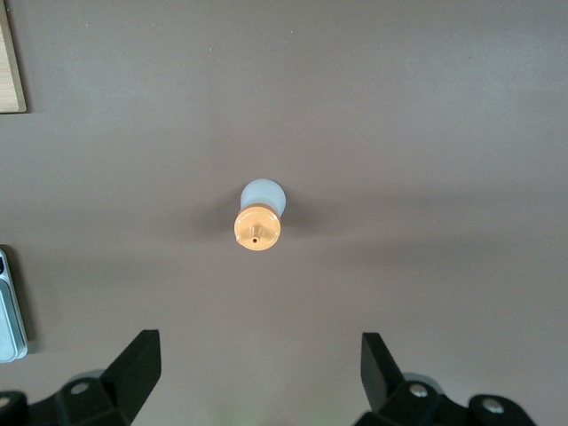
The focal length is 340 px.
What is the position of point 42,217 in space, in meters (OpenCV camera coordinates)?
(-0.391, 0.005, 0.546)

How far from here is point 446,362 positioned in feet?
2.055

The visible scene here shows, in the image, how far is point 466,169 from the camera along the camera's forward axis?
540 mm

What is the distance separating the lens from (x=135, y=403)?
0.125 metres

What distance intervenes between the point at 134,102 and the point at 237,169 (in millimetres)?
179

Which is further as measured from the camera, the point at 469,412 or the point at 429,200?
the point at 429,200

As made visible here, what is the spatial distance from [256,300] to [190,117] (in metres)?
0.315

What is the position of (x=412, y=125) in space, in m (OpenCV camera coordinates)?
(0.192, -0.136, 0.522)

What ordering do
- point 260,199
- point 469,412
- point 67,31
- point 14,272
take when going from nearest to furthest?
1. point 469,412
2. point 260,199
3. point 67,31
4. point 14,272

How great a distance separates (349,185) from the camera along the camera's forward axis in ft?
1.779

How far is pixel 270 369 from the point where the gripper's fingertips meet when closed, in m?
0.510

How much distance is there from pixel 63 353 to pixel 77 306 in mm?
100

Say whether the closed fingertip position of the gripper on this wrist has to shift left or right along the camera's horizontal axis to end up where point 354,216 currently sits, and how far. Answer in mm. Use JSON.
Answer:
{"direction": "right", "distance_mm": 121}

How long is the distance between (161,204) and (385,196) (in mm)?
357

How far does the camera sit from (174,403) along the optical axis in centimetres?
63.6

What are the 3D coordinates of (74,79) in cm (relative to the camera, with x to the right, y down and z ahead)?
(-30.8, -19.7, 49.6)

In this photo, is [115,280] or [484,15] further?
[115,280]

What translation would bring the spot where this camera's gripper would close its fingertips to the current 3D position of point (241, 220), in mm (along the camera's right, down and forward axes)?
(-39, -53, 225)

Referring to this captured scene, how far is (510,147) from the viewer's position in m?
0.532

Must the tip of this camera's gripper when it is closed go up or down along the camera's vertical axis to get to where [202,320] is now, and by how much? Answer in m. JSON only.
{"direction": "down", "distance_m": 0.125}

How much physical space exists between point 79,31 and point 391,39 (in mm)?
445

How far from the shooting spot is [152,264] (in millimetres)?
568

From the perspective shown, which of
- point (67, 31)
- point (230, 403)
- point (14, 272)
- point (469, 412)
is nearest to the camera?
point (469, 412)

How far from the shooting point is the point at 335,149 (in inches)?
20.78

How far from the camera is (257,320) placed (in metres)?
0.597

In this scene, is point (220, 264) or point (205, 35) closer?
point (205, 35)

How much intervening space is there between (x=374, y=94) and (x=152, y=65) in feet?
1.074
